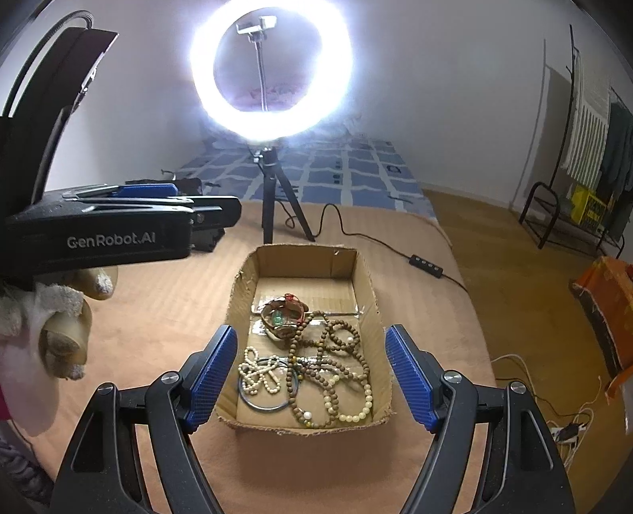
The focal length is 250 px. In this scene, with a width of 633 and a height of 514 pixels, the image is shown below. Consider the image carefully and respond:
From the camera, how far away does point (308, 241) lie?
19.53 inches

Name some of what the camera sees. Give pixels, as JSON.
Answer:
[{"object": "blue bangle", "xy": [268, 400]}]

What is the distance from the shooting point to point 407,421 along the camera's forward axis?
226mm

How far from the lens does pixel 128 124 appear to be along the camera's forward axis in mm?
568

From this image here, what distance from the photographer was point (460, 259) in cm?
100.5

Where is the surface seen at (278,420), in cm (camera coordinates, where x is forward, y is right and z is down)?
(22.2, -4.1, 17.7)

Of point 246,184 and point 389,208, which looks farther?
point 246,184

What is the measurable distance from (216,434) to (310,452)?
10.5cm

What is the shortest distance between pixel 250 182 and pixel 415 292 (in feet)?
1.972

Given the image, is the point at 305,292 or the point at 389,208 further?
the point at 389,208

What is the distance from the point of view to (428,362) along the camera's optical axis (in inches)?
3.32

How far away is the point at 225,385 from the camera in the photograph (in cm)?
22.0

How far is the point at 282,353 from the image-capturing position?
0.965 feet

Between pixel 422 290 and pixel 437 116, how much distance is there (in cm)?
143.1

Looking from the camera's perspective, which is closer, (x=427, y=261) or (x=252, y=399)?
(x=252, y=399)

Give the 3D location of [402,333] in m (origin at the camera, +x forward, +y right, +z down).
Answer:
(0.104, 0.039, 0.034)

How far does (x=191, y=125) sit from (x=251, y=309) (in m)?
1.058

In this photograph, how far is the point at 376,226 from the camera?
1.785 feet
